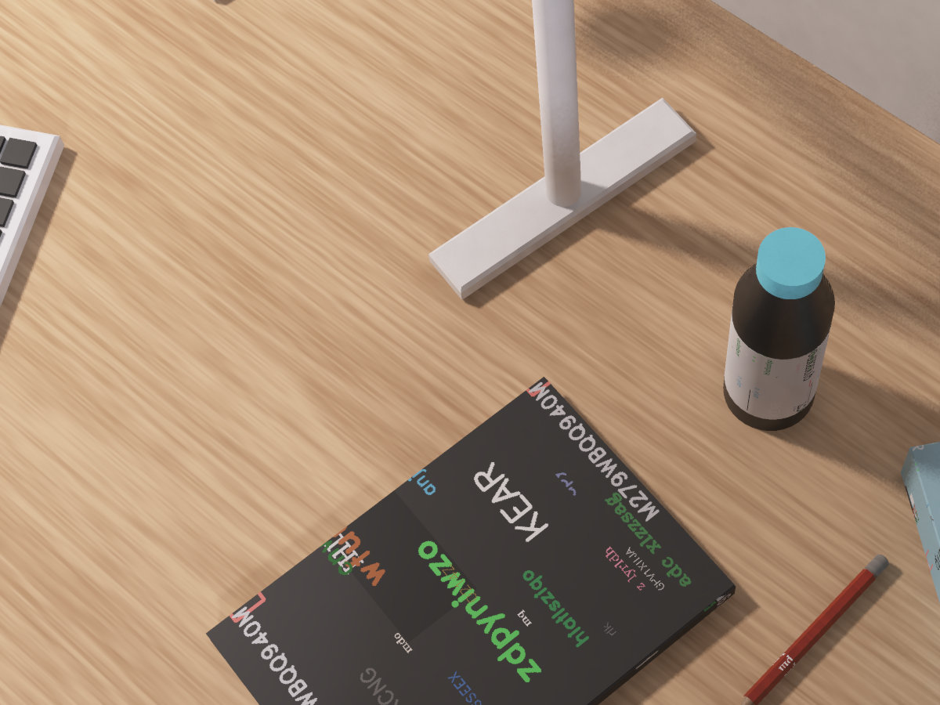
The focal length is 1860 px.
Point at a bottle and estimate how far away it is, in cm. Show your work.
Position in the image: (779, 331)
Edge pixels: (731, 322), (828, 335)
Apparent span = sqrt((828 - 731)**2 + (335 - 322)**2) = 98 px
Real span ~ 4.5 cm
Distance from the camera = focal length * real span / apparent span = 1860 * 4.5 / 98 = 85.4 cm
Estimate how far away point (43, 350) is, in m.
1.00
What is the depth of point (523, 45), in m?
1.06
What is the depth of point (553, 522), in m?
0.93
